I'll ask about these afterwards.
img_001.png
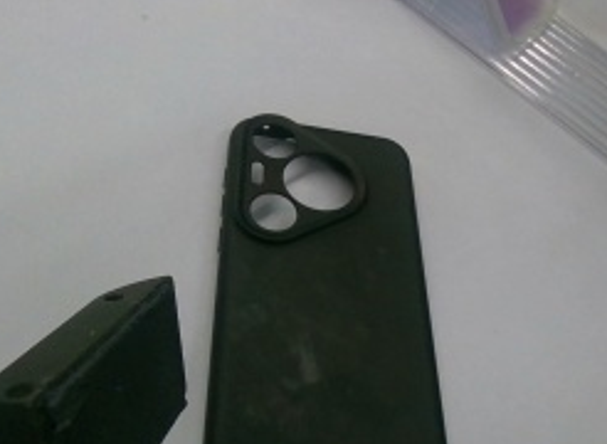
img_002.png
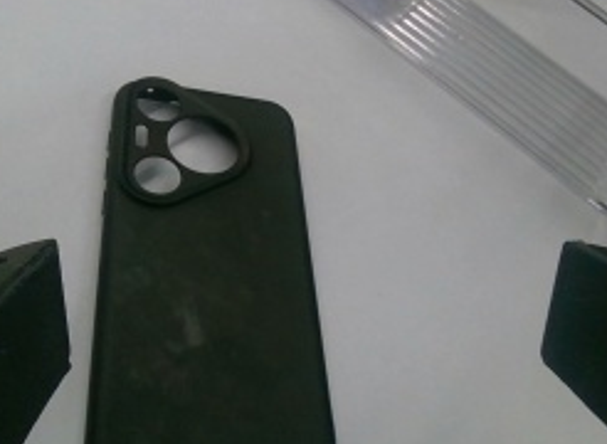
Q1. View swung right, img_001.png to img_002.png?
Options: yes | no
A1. yes

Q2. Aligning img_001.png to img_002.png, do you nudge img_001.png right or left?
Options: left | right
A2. left

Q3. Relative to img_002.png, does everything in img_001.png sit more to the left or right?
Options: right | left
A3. right

